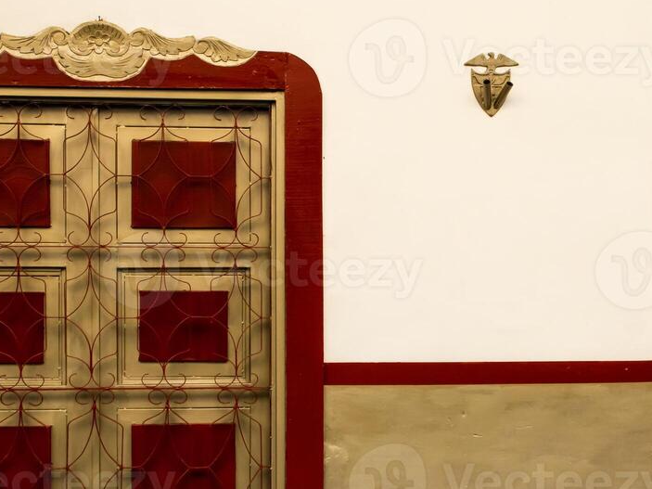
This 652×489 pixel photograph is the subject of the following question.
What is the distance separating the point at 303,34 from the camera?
3844 millimetres

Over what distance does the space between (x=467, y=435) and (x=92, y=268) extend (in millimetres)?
1507

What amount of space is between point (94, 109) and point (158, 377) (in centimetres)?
101

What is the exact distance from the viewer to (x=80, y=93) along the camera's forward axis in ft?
12.7

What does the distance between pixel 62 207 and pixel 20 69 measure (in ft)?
1.65

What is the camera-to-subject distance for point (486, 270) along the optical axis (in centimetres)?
378

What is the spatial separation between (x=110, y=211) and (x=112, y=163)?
0.17 meters

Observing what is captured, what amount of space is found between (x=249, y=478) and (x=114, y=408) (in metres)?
0.56

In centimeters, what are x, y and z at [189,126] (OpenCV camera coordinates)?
(-49, -43, 391)

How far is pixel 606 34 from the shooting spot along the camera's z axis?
3.79 meters

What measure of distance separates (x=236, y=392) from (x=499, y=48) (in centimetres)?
161

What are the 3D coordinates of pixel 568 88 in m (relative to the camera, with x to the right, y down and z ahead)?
(0.90, -0.58, 3.78)

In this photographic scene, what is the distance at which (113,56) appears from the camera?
3848 millimetres

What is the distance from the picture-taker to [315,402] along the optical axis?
12.4ft

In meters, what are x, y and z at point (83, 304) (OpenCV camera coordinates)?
(-0.87, 0.22, 3.89)

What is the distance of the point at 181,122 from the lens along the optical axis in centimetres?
391

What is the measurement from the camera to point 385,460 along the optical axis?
149 inches

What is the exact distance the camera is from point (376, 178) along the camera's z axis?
3.81 m
